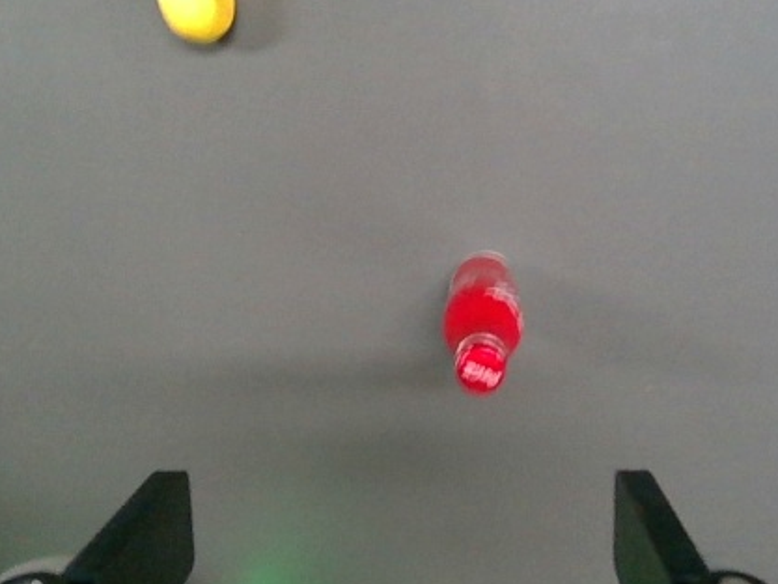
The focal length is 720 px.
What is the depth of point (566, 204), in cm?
55.6
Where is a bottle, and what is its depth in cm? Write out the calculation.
Position in the image: (482, 316)
Opposite edges: (444, 322), (521, 322)
Size in the image = 521 - 444 = 77 px
Actual size: about 4.7 cm
Depth = focal length * actual size / size in the image = 720 * 4.7 / 77 = 43.9 cm
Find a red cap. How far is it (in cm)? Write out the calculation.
Position in the image: (478, 357)
Opposite edges: (481, 336), (481, 392)
Size in the image = 392 - 336 = 56 px
Actual size: about 3.1 cm
Depth = focal length * actual size / size in the image = 720 * 3.1 / 56 = 39.9 cm
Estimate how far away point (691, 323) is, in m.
0.57
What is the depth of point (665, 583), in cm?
10.4
